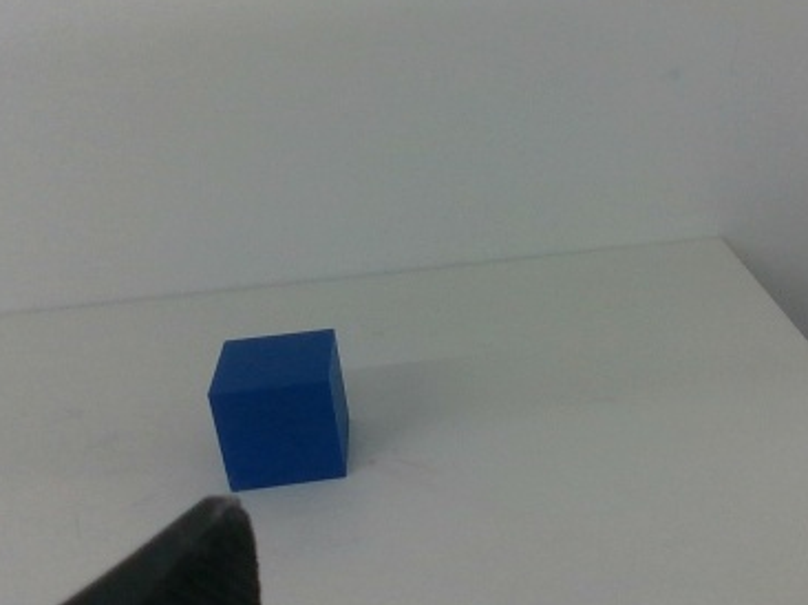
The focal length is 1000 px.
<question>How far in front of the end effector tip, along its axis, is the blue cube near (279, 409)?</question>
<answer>0.288 meters</answer>
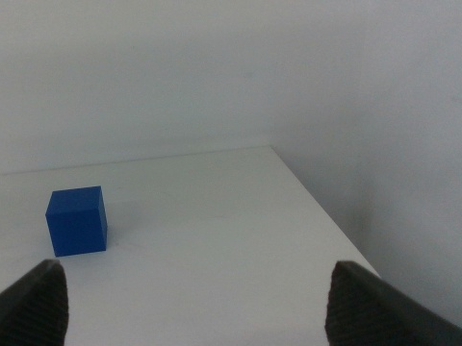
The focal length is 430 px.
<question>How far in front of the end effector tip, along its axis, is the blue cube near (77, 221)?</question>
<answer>0.289 meters</answer>
